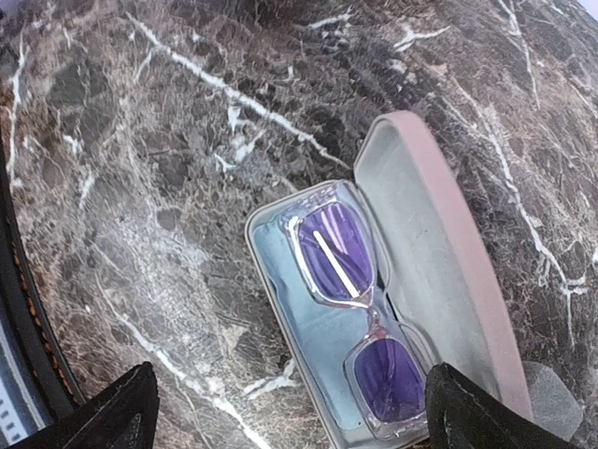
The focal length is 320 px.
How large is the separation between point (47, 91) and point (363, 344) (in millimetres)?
349

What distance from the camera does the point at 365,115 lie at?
0.208 m

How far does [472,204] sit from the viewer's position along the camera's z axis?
0.190 m

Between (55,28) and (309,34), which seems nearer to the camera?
(309,34)

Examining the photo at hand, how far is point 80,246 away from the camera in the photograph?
0.198 metres

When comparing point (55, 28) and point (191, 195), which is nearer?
point (191, 195)

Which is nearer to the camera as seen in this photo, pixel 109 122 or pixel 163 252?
pixel 163 252

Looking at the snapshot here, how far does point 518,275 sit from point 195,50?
0.297 m

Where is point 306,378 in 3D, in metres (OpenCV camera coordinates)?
(0.009, 0.084, 0.162)

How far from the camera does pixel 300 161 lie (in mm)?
202

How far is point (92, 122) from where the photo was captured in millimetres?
221

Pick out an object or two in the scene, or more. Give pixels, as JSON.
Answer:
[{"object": "open pink case", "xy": [439, 243]}]

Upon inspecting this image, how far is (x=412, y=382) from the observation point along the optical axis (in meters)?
0.143

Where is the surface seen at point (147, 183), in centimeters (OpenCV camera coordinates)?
(-9.9, -2.9, 20.5)

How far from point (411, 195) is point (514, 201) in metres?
0.110

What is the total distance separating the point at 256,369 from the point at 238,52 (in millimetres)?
227

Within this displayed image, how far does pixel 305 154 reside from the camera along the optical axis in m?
0.203

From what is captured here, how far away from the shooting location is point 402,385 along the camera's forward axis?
0.474 feet
